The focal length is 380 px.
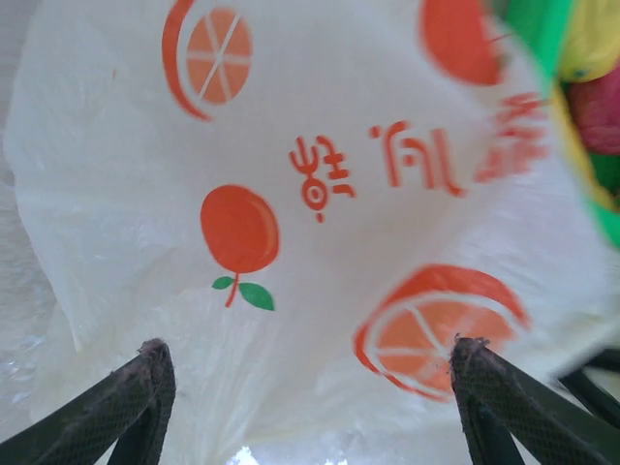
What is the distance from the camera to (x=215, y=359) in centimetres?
21.5

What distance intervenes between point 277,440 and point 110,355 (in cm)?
11.3

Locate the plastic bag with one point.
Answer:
[321,145]

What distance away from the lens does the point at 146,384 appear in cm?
7.8

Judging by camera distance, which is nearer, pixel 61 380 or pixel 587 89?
pixel 61 380

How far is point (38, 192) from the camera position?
0.204 m

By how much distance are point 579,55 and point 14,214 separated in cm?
34.9

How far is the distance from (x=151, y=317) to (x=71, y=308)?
0.048 metres

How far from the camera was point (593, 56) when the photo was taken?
22.8 cm

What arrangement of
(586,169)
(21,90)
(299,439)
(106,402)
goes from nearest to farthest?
(106,402), (21,90), (299,439), (586,169)

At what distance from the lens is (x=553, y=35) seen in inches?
7.29

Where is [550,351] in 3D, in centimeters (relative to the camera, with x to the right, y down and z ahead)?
(11.6, 5.8, 17.7)

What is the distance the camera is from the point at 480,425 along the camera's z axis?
0.081m

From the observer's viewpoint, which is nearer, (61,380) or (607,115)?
(61,380)

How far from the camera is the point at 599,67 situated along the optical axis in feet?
0.758

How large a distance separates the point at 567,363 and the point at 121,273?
0.759ft

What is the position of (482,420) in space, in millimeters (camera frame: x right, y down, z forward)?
(39, 42, 81)

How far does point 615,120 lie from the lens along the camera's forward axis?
24.5cm
